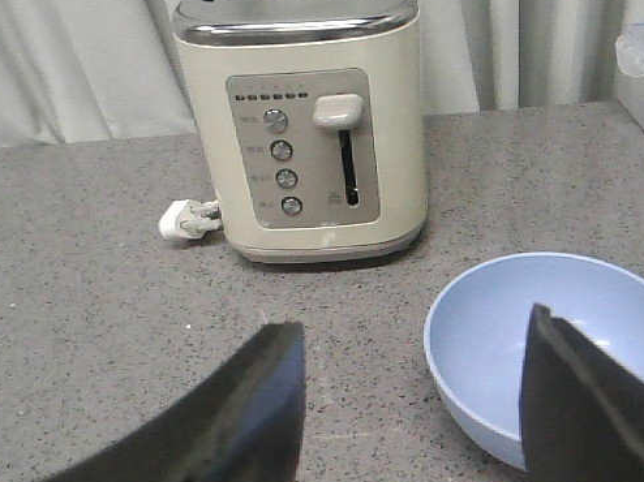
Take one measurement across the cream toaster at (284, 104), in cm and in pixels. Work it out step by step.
Actual size ≈ 14.0 cm
Edge pixels: (193, 112), (418, 93)
Size in the image = √((418 - 193)² + (112 - 93)²) = 226 px
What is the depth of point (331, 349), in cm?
39.8
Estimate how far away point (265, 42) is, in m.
0.361
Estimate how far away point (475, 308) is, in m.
0.369
